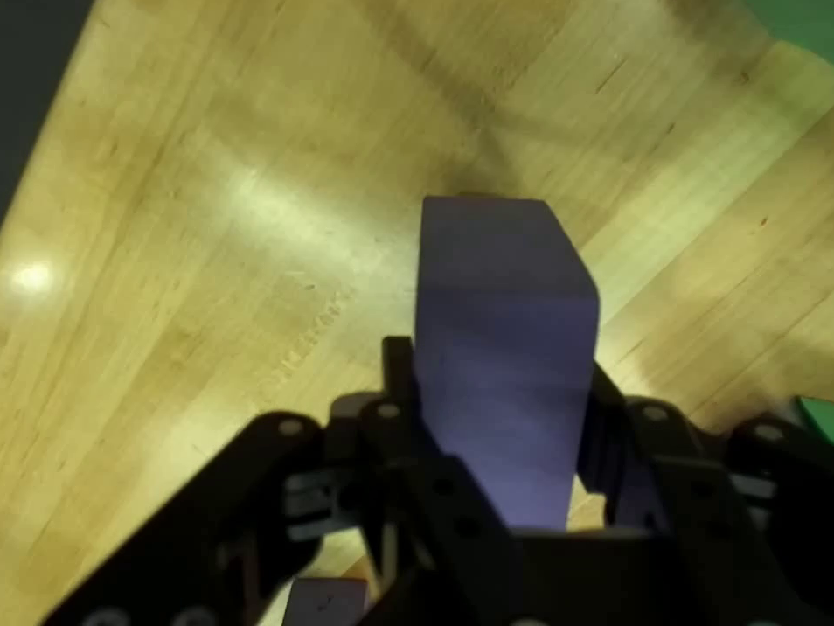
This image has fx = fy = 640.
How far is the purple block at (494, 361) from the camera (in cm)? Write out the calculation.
Physical size ~ 3.7 cm
Edge pixels: (413, 356), (592, 368)
Size in pixels = sqrt((592 - 413)**2 + (368 - 356)**2) = 179 px
Distance from the camera = focal length * physical size / size in pixels = 640 * 3.7 / 179 = 13.2 cm
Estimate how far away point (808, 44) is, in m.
0.16
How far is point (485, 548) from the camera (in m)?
0.08
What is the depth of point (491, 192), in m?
0.22
